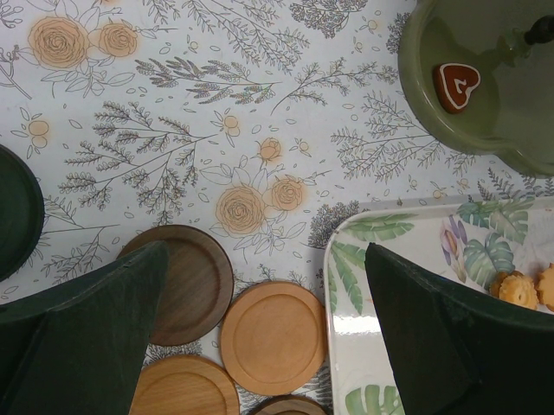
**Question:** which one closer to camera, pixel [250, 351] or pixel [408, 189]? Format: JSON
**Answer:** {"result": "pixel [250, 351]"}

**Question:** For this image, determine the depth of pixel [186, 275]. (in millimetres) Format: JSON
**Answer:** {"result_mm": 254}

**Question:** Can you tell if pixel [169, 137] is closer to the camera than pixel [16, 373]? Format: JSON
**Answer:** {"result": false}

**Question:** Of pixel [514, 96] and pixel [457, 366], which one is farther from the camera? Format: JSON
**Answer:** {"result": "pixel [514, 96]"}

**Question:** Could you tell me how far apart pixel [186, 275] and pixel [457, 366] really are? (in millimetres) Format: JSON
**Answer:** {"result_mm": 206}

